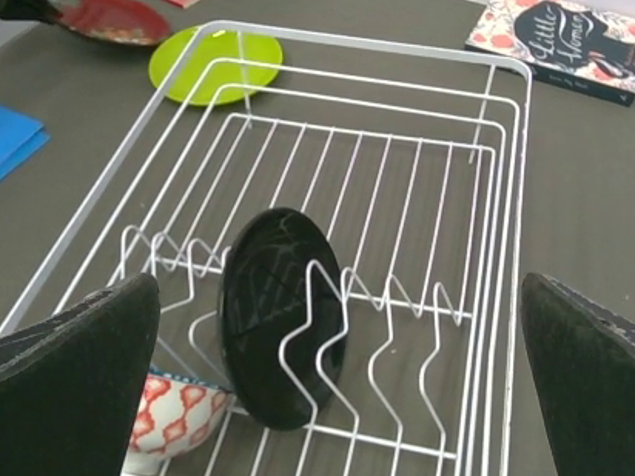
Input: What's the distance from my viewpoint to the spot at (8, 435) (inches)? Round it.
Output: It's 3in away.
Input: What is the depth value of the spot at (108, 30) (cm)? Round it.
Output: About 70cm from the camera.
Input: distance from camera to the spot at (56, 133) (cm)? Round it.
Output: 65cm.
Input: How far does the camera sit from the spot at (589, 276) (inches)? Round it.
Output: About 20in from the camera.
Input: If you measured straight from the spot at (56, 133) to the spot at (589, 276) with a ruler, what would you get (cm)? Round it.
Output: Best guess: 55cm.
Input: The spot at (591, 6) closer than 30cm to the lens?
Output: No.
